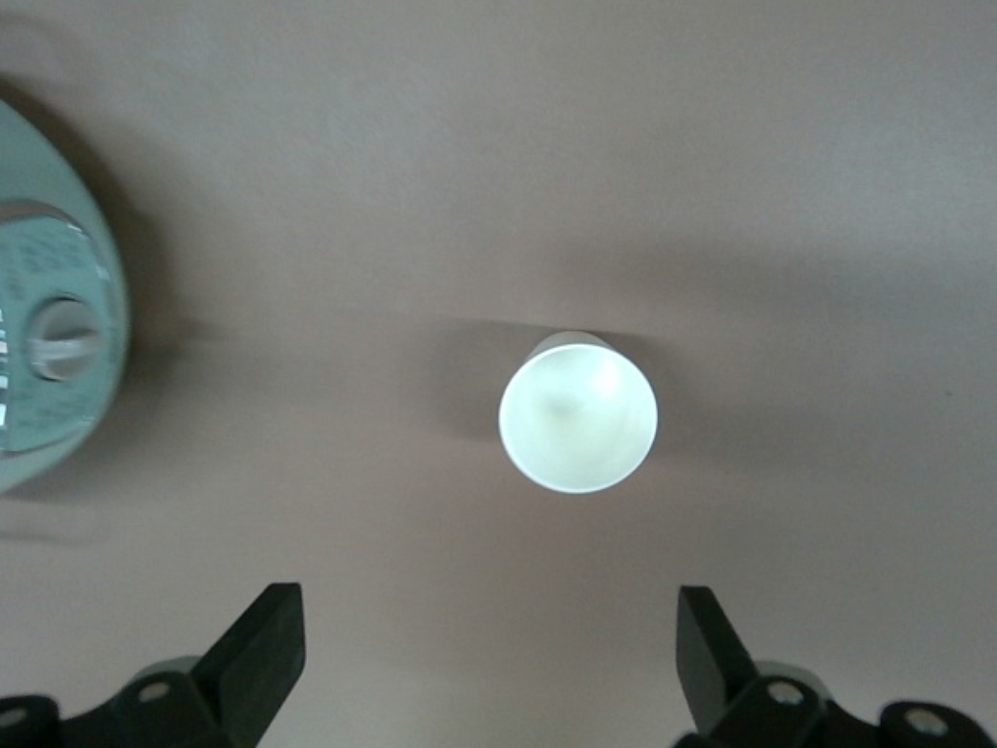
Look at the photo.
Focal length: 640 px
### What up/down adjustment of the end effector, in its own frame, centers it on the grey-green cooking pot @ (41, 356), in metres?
0.061 up

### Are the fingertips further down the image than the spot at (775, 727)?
nope

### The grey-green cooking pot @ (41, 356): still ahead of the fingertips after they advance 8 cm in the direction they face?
yep

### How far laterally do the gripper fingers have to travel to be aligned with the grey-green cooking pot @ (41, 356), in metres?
0.215 left

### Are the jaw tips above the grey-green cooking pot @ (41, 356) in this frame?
nope

